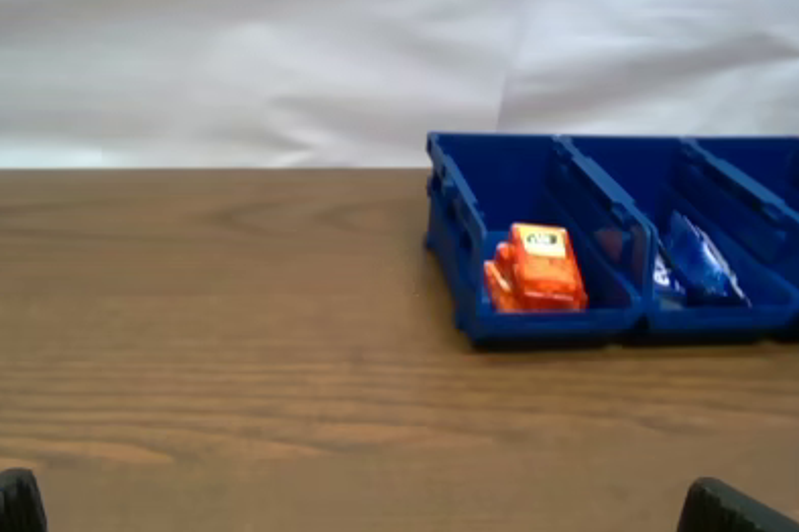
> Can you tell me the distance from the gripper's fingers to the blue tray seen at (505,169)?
~42.8 cm.
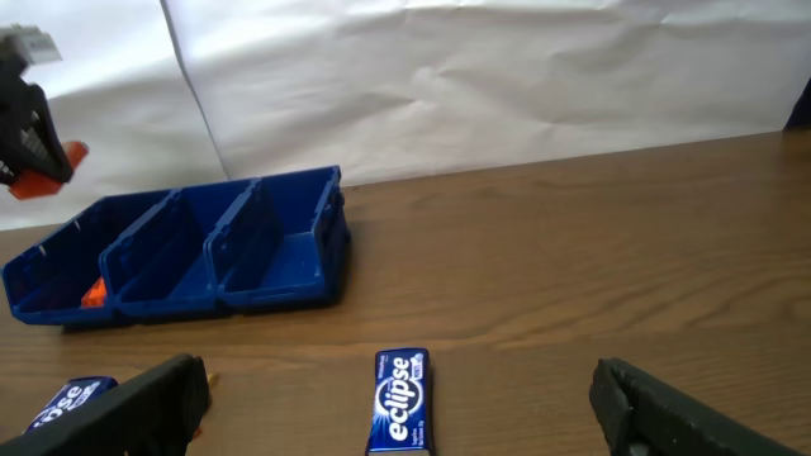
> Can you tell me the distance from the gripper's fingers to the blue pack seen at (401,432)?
~16.3 cm.
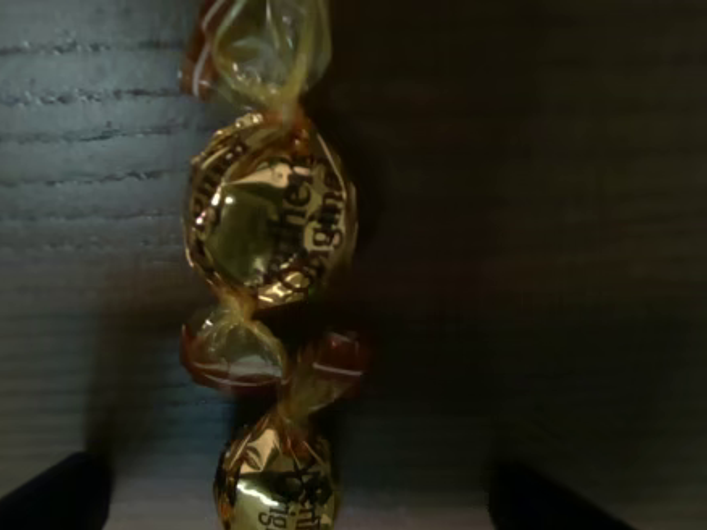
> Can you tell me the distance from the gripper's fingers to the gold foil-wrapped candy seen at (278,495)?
~1.8 cm.
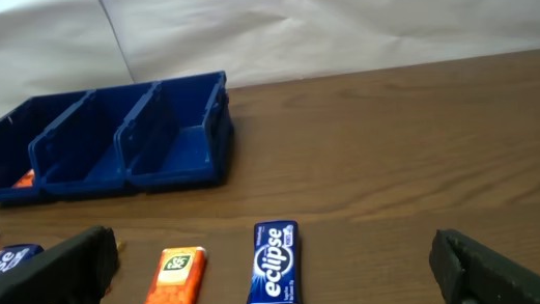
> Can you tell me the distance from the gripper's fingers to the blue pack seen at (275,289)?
~16.3 cm.
